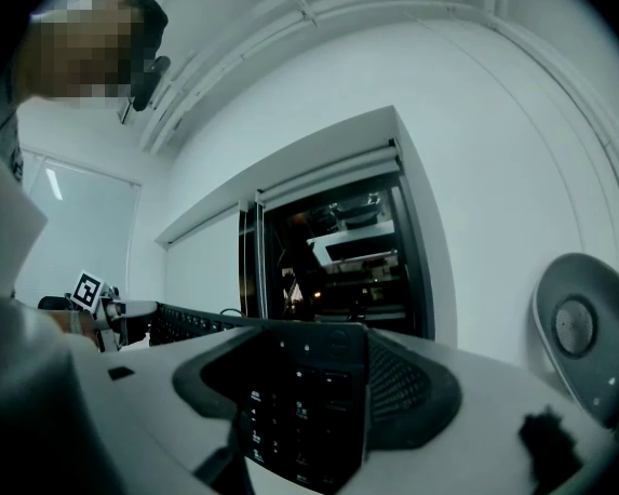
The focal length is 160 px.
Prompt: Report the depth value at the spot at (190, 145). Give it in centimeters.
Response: 130

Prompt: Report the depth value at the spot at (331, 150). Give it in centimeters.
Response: 62

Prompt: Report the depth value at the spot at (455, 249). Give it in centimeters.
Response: 30

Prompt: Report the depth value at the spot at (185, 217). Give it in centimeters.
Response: 103

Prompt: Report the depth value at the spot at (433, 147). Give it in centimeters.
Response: 35

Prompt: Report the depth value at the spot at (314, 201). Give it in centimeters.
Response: 81

